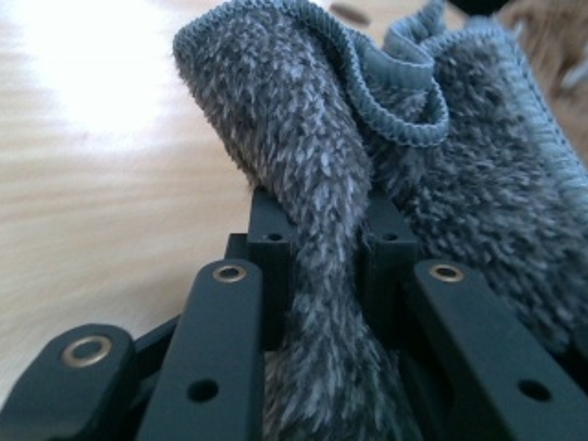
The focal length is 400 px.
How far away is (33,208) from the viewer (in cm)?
16.4

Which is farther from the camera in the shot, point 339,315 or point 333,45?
point 333,45

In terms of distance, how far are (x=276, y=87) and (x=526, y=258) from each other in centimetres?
7.2

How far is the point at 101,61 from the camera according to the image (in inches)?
9.64

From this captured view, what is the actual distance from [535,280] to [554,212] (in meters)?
0.017

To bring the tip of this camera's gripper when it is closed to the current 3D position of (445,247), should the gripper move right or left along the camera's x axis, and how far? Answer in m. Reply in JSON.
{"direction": "right", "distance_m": 0.035}

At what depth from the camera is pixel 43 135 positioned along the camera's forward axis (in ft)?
0.628

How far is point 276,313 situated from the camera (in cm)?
8.5

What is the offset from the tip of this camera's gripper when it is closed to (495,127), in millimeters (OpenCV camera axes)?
(52, -21, 2)

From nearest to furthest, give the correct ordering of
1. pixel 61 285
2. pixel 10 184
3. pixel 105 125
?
pixel 61 285, pixel 10 184, pixel 105 125

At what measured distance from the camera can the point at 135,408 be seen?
0.061m

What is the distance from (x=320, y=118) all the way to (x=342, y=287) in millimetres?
40

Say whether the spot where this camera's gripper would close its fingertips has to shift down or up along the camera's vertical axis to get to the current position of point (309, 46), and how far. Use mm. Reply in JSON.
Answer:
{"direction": "up", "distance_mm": 40}

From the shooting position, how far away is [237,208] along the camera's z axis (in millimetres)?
199

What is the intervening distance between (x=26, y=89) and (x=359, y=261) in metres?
0.213

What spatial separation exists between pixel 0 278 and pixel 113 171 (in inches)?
2.69

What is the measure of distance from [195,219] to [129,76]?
118 mm

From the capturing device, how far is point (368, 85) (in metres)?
0.110

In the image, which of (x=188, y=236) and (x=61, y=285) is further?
(x=188, y=236)

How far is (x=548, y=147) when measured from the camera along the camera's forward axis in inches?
4.01

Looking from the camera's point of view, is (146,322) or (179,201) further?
(179,201)

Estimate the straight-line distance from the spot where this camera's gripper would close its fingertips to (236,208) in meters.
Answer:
0.097

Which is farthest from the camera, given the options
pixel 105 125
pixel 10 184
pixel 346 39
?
pixel 105 125

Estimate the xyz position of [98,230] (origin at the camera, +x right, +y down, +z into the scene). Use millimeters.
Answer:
(-83, 4, 167)

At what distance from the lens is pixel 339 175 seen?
9.2cm

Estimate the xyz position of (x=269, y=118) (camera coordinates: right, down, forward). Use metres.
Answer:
(-0.006, -0.025, 0.097)

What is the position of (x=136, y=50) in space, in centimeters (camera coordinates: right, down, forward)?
(-10.5, -11.4, 26.5)
